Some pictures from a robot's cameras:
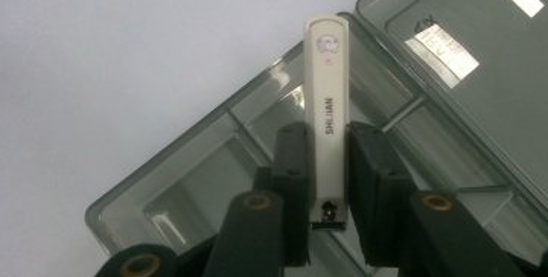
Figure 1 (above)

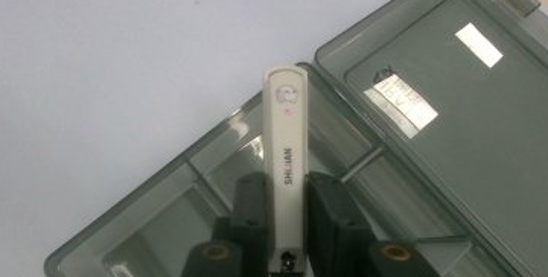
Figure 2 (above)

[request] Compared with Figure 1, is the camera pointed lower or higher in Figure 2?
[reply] Higher.
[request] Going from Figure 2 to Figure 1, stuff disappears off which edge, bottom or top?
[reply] Top.
